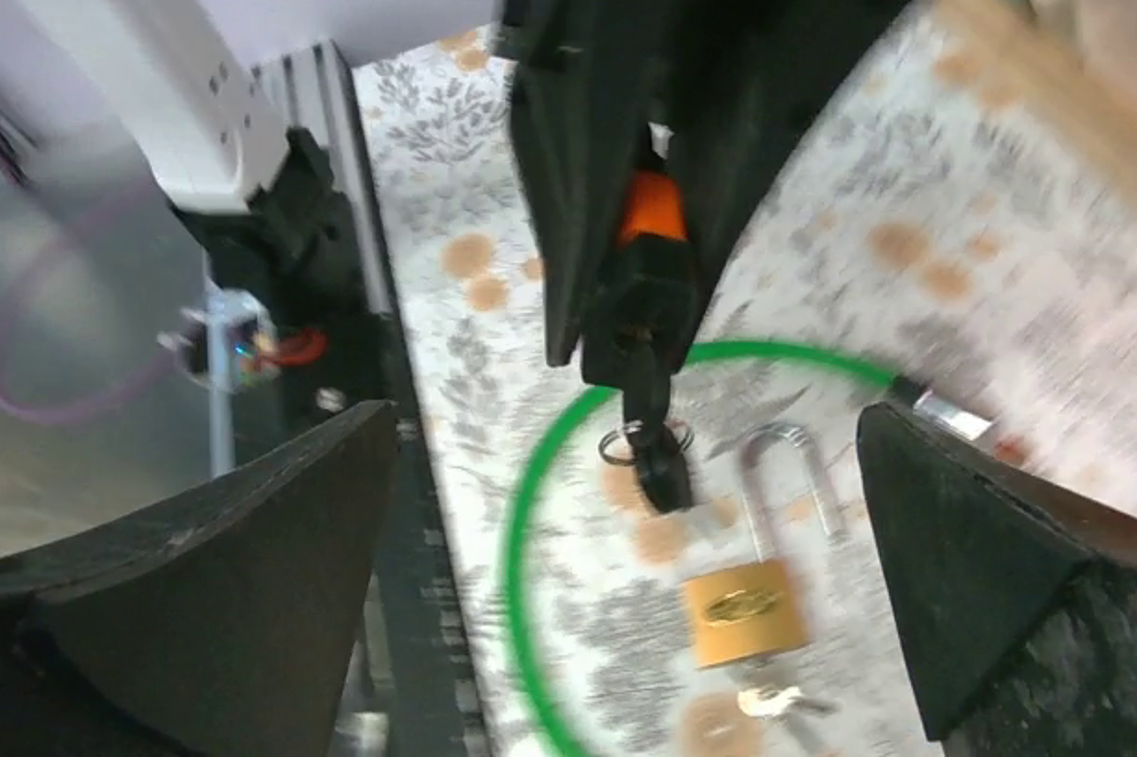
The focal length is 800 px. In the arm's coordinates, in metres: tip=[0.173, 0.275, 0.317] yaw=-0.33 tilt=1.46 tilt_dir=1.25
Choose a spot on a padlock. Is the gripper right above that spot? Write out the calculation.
Padlock: pixel (743, 611)
Spot straight below the gripper: (728, 691)
Error right in the image ≈ 0.011 m
Error up in the image ≈ 0.036 m
Image right, in the arm's axes = (cos(yaw), sin(yaw)) = (cos(-0.33), sin(-0.33)) = (0.946, -0.324)
Image up, in the arm's axes = (-sin(yaw), cos(yaw)) = (0.324, 0.946)
Move = error right * image right + error up * image up = 0.011 * (0.946, -0.324) + 0.036 * (0.324, 0.946) = (0.022, 0.030) m
Goal = tip + move = (0.173, 0.275) + (0.022, 0.030) = (0.195, 0.305) m
Length of the move = sqrt(0.022^2 + 0.030^2) = 0.037 m
Lined up (within 0.02 m)? 0.037 >= 0.02, so no
